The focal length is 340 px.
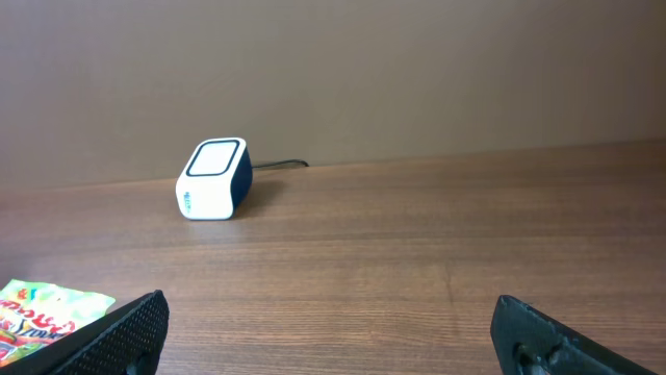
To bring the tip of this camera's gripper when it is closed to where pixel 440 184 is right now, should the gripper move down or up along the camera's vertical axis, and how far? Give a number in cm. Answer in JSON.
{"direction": "up", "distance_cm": 3.7}

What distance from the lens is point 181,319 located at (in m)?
0.34

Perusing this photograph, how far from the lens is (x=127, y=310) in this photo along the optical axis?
78mm

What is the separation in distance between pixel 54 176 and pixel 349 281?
2.269 ft

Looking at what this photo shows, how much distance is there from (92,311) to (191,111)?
37.3 centimetres

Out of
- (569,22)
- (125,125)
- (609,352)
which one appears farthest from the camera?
(125,125)

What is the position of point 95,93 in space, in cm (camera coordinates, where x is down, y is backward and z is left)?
(-16.6, -59.9, 42.0)

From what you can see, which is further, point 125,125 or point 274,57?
point 125,125

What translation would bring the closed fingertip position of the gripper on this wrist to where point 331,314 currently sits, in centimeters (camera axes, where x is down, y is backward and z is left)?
(8.6, -22.3, -0.2)

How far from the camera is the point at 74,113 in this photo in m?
0.62

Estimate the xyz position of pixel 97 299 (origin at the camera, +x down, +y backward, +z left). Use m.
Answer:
(0.121, -0.357, 0.249)

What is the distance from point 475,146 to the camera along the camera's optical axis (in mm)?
589

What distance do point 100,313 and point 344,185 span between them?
1.156 ft

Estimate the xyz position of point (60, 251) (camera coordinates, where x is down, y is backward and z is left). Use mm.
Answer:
(94, -481, 387)

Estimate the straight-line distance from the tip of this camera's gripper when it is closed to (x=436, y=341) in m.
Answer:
0.22

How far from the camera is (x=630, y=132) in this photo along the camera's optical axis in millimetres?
555

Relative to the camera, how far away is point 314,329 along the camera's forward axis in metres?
0.30

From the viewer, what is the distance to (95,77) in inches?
23.03

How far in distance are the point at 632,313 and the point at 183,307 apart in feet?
1.34

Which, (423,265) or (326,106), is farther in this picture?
(326,106)

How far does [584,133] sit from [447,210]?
322mm

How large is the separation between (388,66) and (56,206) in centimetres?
64.8

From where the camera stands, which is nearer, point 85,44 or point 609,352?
point 609,352

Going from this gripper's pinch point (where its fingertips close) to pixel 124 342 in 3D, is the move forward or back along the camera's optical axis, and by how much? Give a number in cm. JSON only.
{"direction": "back", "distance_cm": 1.9}

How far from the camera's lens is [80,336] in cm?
6.6

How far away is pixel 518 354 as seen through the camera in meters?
0.08

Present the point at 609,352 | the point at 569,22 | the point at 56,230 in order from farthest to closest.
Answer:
the point at 56,230 → the point at 569,22 → the point at 609,352
